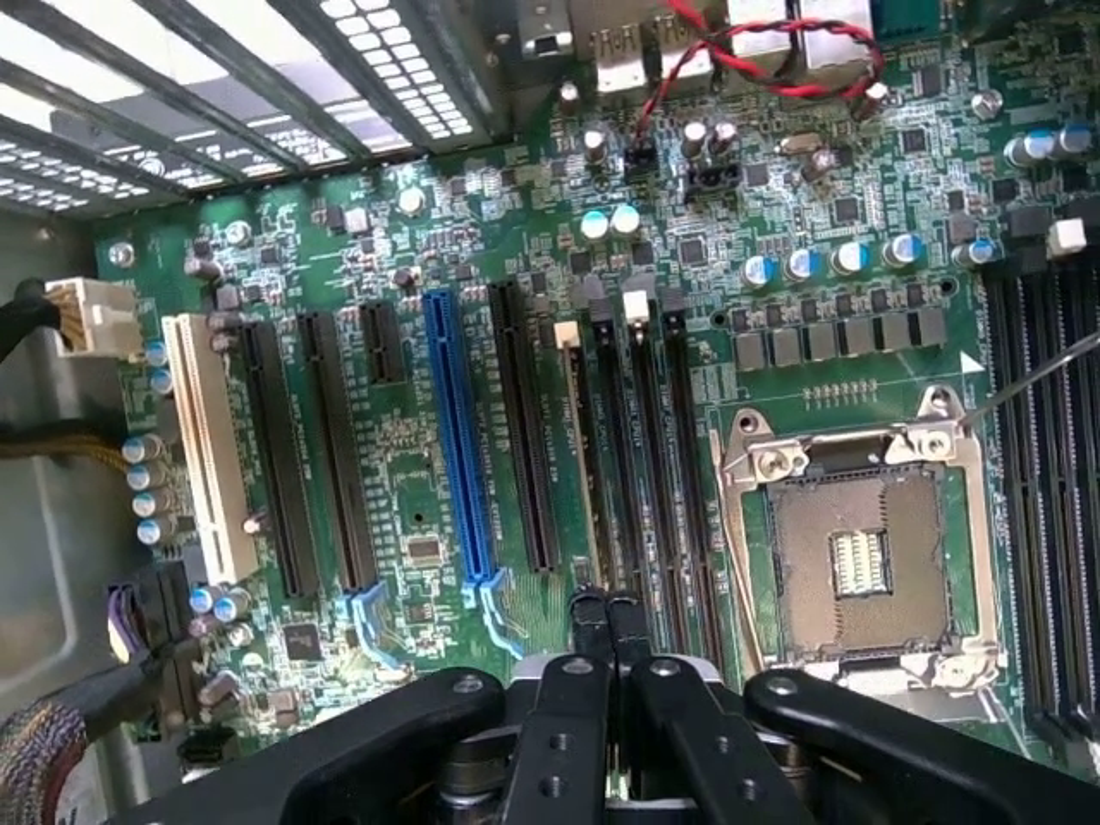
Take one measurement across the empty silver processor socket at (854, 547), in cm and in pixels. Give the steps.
Actual size ≈ 7.6 cm
Endpoints: (731, 560), (987, 535)
Size in pixels = √((987 − 731)² + (560 − 535)²) = 257 px
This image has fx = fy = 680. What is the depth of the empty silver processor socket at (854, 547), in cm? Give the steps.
Depth = focal length × actual size / size in pixels = 680 × 7.6 / 257 = 20.1 cm
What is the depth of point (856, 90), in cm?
19.0
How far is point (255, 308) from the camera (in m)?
0.220
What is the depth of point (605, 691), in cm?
10.3
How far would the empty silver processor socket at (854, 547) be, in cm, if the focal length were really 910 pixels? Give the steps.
Depth = focal length × actual size / size in pixels = 910 × 7.6 / 257 = 26.9 cm
